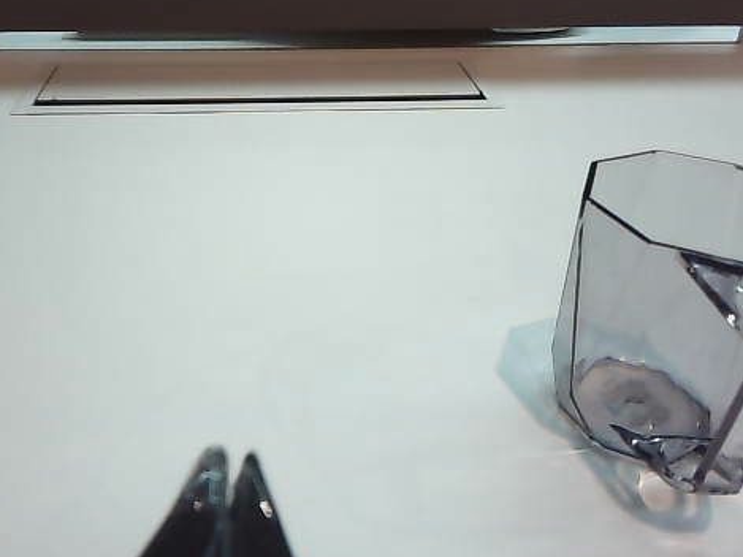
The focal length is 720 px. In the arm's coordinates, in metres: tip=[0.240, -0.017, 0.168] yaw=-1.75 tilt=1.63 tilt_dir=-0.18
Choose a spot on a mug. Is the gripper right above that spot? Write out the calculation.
Mug: pixel (678, 322)
Going straight down, the gripper lands: below the picture
Error right in the picture ≈ 0.130 m
Error up in the picture ≈ 0.124 m
Picture right, in the arm's axes = (cos(yaw), sin(yaw)) = (cos(-1.75), sin(-1.75)) = (-0.178, -0.984)
Picture up, in the arm's axes = (-sin(yaw), cos(yaw)) = (0.984, -0.178)
Move = error right * picture right + error up * picture up = 0.130 * (-0.178, -0.984) + 0.124 * (0.984, -0.178) = (0.099, -0.150) m
Goal = tip + move = (0.240, -0.017) + (0.099, -0.150) = (0.339, -0.167) m
Length of the move = sqrt(0.099^2 + (-0.150)^2) = 0.180 m
Lined up (within 0.02 m)? 0.180 >= 0.02, so no
